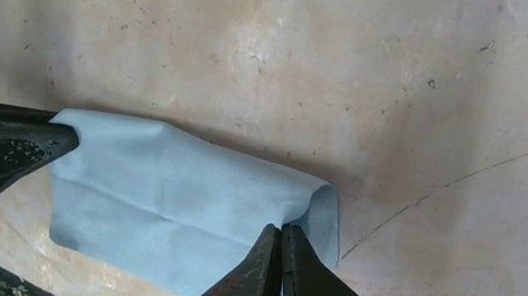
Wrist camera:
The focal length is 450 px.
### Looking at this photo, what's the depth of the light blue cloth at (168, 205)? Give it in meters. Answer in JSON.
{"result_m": 0.18}

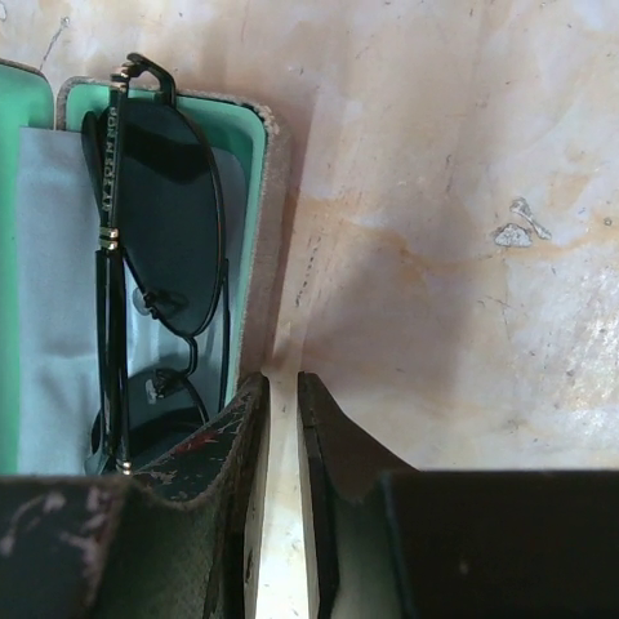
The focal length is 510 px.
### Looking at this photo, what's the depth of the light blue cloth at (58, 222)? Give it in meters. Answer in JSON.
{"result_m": 0.13}

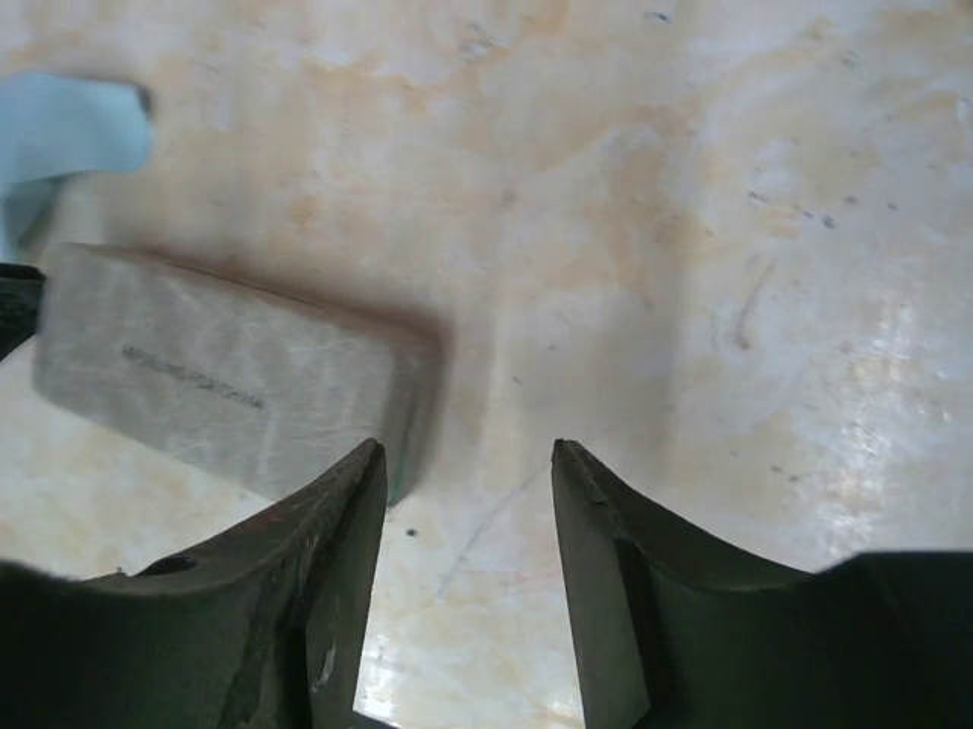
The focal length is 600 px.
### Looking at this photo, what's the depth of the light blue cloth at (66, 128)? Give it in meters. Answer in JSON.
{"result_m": 0.24}

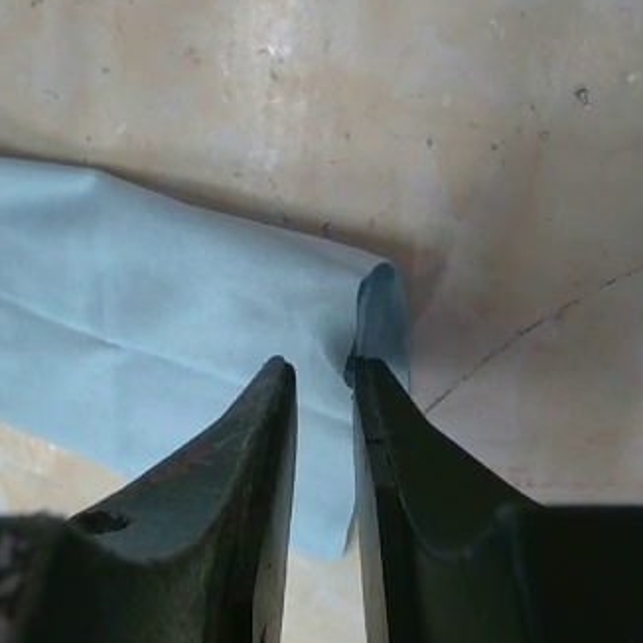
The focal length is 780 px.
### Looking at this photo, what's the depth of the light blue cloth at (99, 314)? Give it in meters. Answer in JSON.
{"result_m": 0.18}

